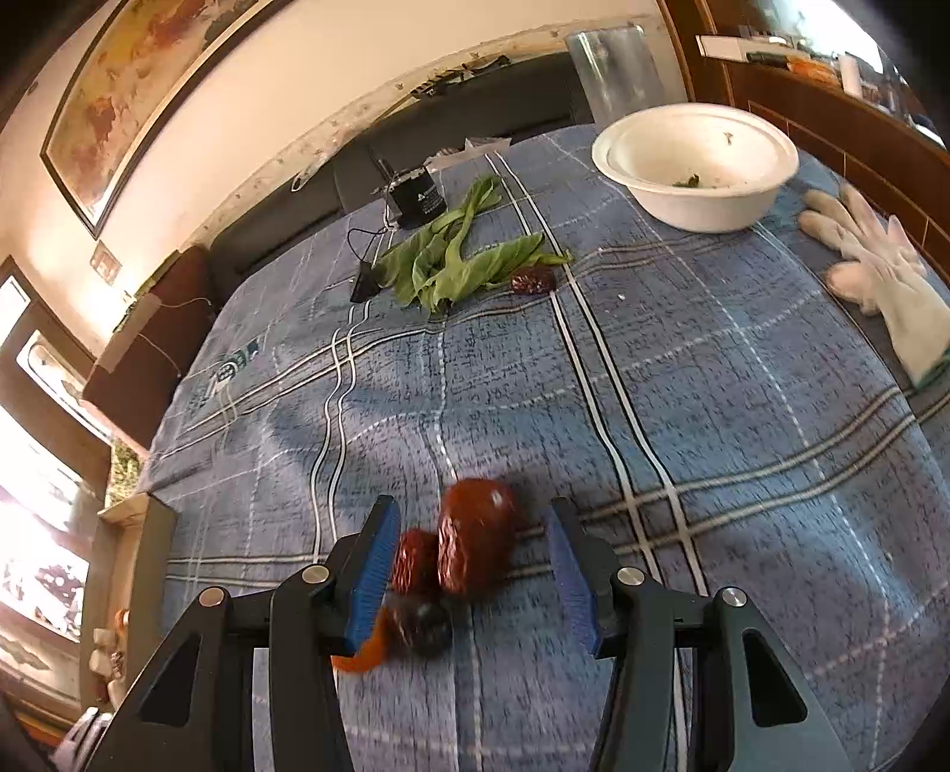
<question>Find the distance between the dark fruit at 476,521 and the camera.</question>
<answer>The depth is 126 mm.</answer>
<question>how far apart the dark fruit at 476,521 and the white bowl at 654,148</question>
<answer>I'd say 294 mm.</answer>
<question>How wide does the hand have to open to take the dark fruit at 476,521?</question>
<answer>Around 27 mm across.</answer>
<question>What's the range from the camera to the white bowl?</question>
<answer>204 mm, roughly.</answer>
